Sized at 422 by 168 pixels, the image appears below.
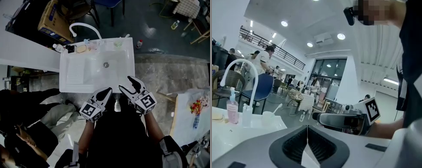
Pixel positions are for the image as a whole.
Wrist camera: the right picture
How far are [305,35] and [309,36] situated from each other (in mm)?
343

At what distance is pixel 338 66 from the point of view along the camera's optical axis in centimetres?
533.0

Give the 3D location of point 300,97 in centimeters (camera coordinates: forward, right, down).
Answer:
(167.9, -43.7, 37.6)

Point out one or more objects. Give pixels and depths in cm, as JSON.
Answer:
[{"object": "railed balcony", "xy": [283, 54], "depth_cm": 531.4}]

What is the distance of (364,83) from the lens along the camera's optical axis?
12.047 feet

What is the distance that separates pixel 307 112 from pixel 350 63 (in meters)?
4.407

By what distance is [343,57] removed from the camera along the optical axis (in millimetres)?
5143

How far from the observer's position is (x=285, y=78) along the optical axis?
5864 mm

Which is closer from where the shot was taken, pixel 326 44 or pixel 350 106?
pixel 350 106

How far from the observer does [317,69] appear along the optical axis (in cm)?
642.6

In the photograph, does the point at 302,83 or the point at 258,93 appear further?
the point at 302,83

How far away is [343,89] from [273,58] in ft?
19.347

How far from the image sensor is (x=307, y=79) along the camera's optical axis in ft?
20.662

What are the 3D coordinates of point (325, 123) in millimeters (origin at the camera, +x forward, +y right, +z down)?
(151, 25, 102)

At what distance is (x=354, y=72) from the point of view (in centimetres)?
419.0

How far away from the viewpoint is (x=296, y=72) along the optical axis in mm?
6536

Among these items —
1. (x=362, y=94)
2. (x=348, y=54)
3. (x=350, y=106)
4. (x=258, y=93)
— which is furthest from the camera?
(x=348, y=54)

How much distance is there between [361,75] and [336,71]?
2.299 m
